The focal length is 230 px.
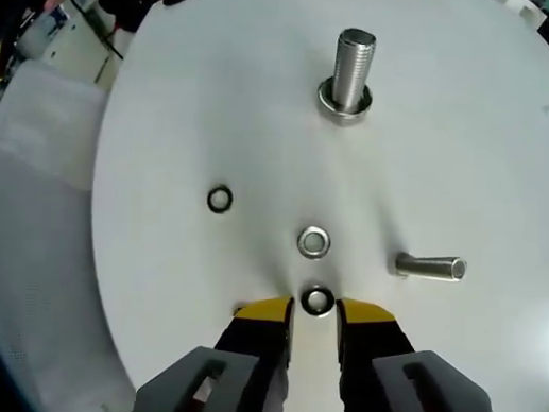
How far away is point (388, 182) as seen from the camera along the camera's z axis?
12.8 cm

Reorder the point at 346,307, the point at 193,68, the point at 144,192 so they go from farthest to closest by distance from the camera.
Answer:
the point at 193,68 → the point at 144,192 → the point at 346,307

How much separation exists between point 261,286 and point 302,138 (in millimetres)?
96

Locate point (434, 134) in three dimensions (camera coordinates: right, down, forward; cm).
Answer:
(11.6, -5.4, 12.9)

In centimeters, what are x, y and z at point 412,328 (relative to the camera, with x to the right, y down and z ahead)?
(8.3, 7.8, 10.6)

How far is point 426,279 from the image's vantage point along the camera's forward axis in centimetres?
11.1

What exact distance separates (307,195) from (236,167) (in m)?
0.05

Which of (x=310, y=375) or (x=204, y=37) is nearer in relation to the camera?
(x=310, y=375)

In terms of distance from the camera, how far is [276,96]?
154 mm

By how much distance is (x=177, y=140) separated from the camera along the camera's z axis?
0.16m

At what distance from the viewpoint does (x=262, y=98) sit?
155 millimetres

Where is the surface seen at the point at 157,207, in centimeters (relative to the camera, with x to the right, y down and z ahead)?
(-8.6, 0.1, 14.9)

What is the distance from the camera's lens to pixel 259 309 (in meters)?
0.09

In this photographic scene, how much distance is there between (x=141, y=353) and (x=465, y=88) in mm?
367

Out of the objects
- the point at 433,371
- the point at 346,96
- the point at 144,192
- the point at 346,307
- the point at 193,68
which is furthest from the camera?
the point at 193,68

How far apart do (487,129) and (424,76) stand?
3.00 inches

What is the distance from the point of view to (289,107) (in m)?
0.15

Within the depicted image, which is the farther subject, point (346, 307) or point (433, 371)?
point (346, 307)

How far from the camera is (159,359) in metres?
0.13

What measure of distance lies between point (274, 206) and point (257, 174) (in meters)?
0.02

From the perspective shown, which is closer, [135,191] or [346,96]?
[346,96]

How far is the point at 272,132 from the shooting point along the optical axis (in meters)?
0.15

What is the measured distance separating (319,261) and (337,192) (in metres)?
0.04
